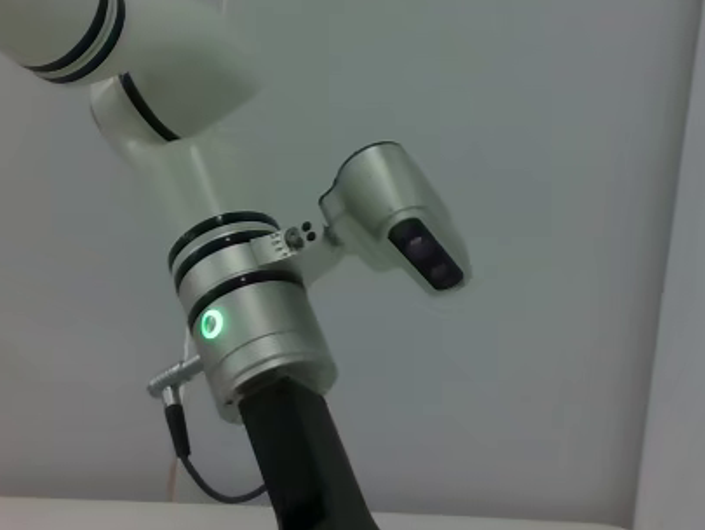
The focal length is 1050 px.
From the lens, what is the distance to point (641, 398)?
32.98 inches

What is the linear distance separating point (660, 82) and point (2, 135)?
0.484 meters

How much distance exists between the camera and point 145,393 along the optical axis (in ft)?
2.522

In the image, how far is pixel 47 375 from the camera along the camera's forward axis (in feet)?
2.465

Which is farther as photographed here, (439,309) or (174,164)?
(439,309)

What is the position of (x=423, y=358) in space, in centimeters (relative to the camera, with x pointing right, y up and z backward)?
(5.4, -7.1, -80.6)

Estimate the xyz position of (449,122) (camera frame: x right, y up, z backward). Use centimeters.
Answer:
(7.2, 10.5, -77.7)

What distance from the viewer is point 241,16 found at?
0.733 metres

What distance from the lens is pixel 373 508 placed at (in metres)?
0.817

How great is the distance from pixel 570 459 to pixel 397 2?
37.5 cm

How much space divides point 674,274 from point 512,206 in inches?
5.21

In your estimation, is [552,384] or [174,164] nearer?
[174,164]

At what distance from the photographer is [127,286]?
0.751 metres

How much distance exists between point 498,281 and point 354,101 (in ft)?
0.581

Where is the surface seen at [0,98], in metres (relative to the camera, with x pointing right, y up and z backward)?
(-0.238, 0.112, -0.708)

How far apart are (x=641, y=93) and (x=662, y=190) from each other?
0.077 metres

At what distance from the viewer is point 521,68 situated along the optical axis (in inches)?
30.73

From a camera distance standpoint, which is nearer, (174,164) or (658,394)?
(174,164)

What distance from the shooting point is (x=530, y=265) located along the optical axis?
809 millimetres

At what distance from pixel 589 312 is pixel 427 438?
0.158 metres

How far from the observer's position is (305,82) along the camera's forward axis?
0.750 meters
